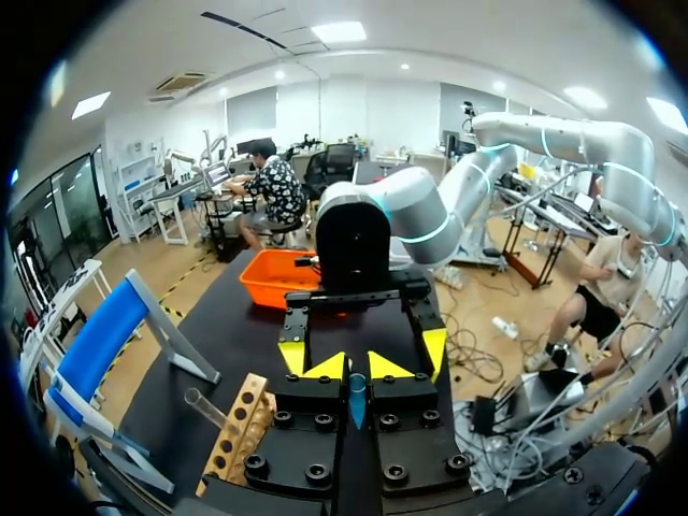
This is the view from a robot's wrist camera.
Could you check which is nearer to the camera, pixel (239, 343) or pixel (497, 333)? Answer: pixel (239, 343)
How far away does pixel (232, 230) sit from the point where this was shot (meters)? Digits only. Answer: 2.37
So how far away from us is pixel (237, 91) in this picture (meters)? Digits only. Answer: 3.60
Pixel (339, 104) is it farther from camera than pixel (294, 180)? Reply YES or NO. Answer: YES
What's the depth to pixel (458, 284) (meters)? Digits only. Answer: 1.82
